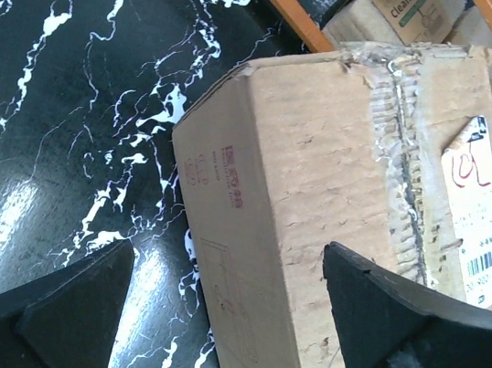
The box at (299, 152) is on the left or the right of the end effector?
Answer:
right
Q: lateral offset of the label at (468, 161) from the end effector's fingertips. [m] Just the number. Positive means left.
Answer:
-0.158
How far ahead, along the approach direction, is the label at (468, 161) from the gripper fingers, in m? Just the number.
Answer:
0.090
From the tips of the fingers, how far forward along the approach axis is the box at (299, 152), in m? Just the number.
Answer:
0.056
